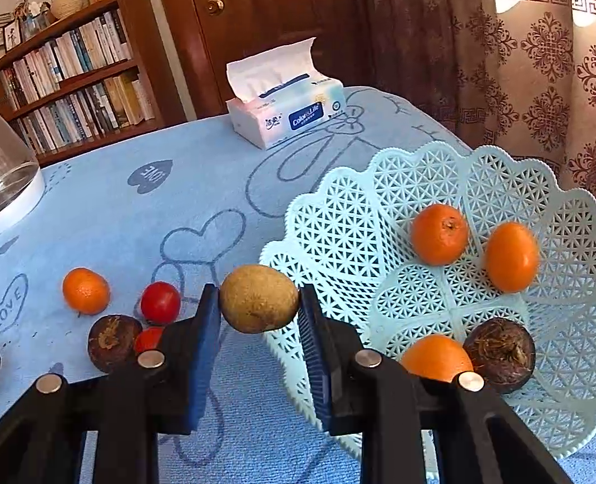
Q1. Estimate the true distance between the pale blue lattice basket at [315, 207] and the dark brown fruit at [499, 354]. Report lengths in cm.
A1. Around 14.1 centimetres.

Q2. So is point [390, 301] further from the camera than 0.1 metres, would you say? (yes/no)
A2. yes

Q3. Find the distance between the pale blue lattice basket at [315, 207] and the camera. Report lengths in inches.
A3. 8.5 inches, roughly.

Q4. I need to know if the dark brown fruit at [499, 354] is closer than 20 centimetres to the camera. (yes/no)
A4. yes

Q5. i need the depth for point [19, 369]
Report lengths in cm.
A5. Point [19, 369] sits about 19.3 centimetres away.

